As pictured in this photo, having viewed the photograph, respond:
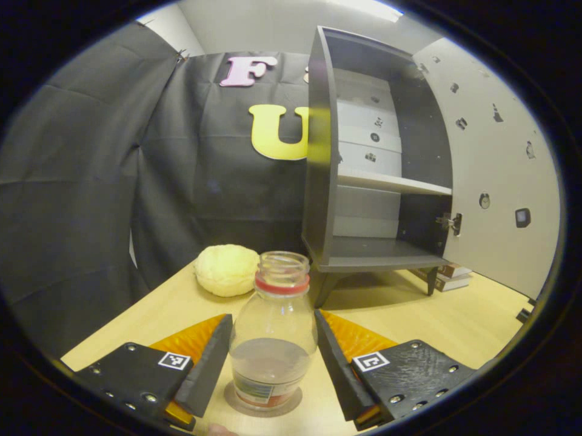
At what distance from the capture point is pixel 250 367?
8.6cm

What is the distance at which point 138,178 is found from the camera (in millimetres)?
633

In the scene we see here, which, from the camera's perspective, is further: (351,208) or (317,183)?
(351,208)

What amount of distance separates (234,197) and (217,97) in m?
0.576

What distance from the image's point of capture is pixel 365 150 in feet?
2.091

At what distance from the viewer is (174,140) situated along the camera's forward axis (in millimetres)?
670

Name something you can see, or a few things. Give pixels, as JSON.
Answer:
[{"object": "dark cabinet", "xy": [318, 157]}, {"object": "clear bottle", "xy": [273, 339]}, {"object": "round grey coaster", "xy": [273, 409]}]

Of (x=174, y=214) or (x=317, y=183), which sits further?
(x=174, y=214)

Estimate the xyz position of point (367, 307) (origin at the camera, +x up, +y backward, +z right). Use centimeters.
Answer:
(-25.1, -41.3, 19.7)

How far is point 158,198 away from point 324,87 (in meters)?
0.771

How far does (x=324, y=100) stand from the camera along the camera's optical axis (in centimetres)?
37.2

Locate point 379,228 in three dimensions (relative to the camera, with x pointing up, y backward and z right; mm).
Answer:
(-42, -661, 329)

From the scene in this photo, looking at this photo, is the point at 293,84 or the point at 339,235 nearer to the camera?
the point at 339,235

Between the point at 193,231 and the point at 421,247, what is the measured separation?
868mm

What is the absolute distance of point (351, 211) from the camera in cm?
64.0

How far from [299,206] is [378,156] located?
1.271 feet

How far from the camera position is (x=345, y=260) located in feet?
1.329

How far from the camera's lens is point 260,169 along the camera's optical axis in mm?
743
